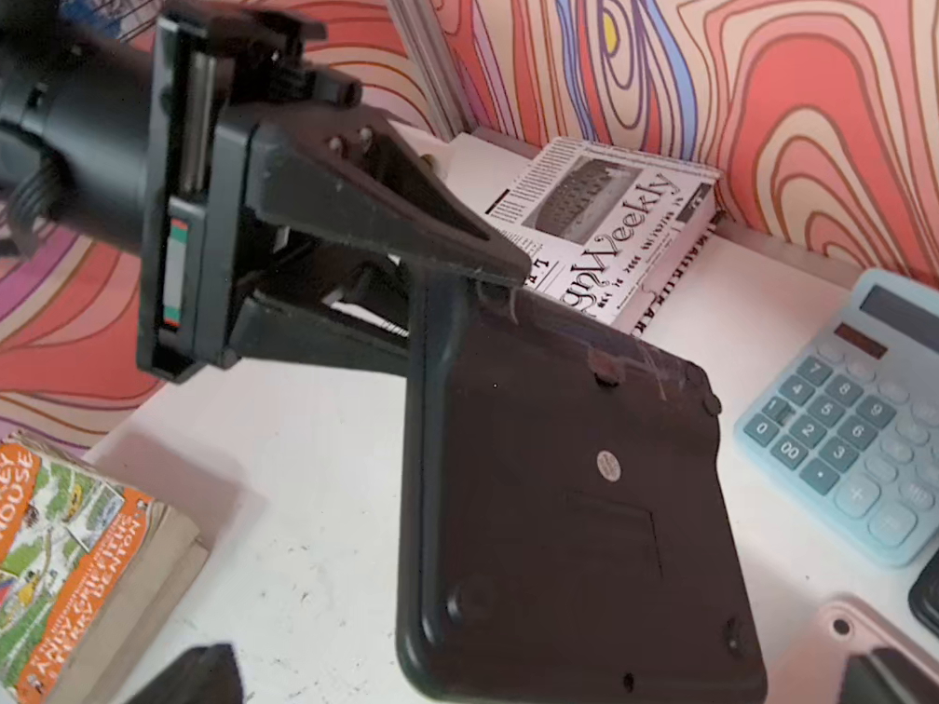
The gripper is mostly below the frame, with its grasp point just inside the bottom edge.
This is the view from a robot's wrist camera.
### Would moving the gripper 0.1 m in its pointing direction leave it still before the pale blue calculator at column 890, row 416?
yes

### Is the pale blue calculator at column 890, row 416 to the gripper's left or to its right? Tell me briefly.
The pale blue calculator at column 890, row 416? right.

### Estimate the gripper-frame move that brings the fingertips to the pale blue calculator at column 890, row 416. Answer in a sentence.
Move the gripper 0.200 m to the right, 0.124 m down and 0.253 m forward.

